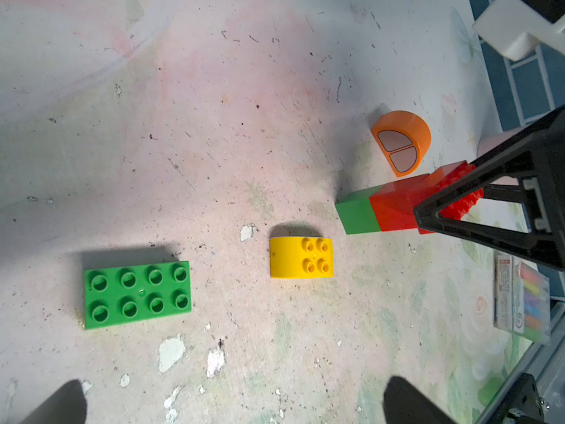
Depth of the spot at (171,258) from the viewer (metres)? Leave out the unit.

0.207

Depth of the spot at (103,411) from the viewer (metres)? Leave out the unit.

0.172

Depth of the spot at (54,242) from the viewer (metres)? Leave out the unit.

0.164

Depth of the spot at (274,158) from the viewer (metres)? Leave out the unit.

0.273

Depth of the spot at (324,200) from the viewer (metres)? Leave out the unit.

0.306

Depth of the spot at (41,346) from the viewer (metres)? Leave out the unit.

0.155

